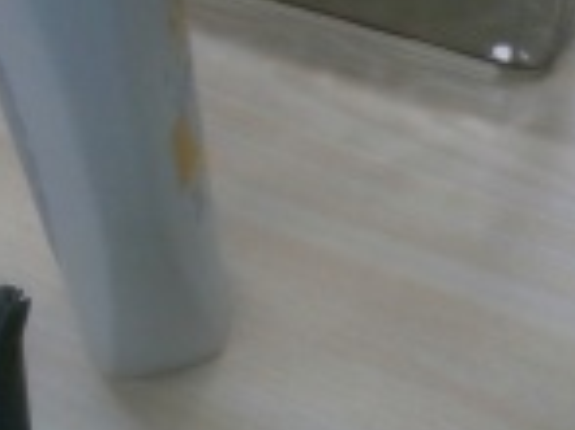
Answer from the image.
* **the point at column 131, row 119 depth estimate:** 5 inches
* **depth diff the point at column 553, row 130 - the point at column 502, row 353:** 2 inches
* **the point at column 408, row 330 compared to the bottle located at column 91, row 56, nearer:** The bottle located at column 91, row 56
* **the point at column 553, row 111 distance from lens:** 10 inches
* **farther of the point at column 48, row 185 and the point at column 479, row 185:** The point at column 479, row 185
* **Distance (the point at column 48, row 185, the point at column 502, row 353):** 4 inches
